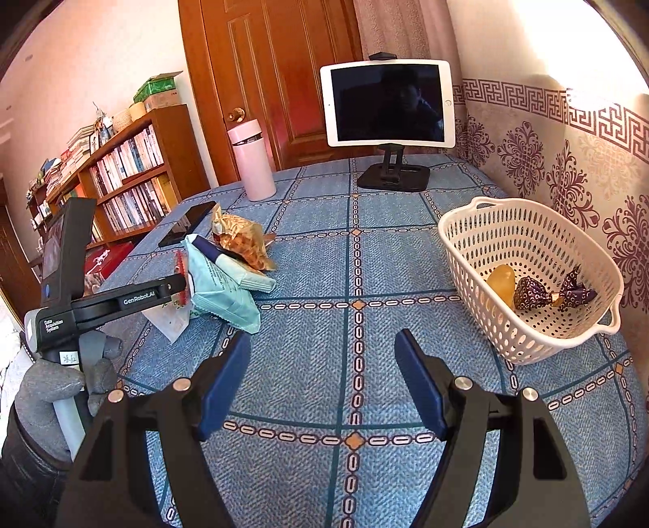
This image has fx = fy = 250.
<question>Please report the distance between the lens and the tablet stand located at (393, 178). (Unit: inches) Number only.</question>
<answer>16.9</answer>
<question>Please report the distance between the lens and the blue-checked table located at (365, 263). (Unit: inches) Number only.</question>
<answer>11.0</answer>
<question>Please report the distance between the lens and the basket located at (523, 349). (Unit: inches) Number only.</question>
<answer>4.5</answer>
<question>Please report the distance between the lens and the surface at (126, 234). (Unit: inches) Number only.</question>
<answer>43.4</answer>
